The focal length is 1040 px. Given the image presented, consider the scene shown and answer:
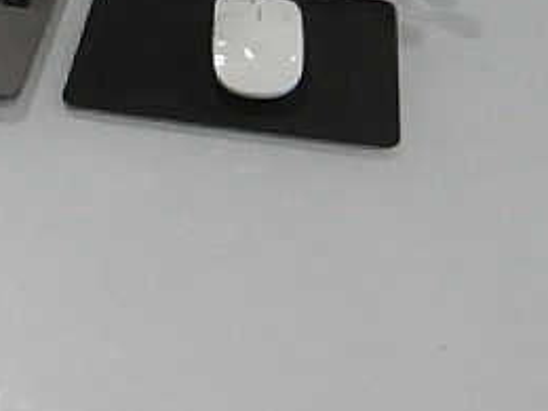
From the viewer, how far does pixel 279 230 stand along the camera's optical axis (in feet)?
1.889

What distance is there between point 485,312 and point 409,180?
0.104m

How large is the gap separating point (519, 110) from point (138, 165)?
250 mm

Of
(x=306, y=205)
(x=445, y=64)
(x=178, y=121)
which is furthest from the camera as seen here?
(x=445, y=64)

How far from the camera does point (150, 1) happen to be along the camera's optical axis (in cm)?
72.3

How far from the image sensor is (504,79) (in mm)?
710

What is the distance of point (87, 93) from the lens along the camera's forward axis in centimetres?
63.9

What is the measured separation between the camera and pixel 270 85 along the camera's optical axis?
64.5 cm

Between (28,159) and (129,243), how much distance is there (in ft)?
0.289

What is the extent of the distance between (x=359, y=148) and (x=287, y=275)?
118 mm

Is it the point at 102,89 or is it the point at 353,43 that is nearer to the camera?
the point at 102,89

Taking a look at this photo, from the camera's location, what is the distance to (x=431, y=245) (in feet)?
1.917

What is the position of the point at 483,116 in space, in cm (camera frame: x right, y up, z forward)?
(12.9, 5.4, 67.6)

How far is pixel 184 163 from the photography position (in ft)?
1.988

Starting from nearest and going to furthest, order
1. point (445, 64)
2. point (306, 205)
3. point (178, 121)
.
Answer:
point (306, 205) < point (178, 121) < point (445, 64)

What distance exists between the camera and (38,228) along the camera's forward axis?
0.551 metres

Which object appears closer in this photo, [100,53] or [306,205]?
[306,205]

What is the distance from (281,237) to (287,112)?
10.8 centimetres

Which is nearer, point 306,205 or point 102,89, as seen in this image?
point 306,205

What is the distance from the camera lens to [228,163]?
0.611 metres

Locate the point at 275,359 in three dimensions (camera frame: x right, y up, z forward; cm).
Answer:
(0.1, -7.6, 50.9)

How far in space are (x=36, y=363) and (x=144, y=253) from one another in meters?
0.092

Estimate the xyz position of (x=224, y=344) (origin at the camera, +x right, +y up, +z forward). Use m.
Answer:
(-0.024, -0.069, 0.511)
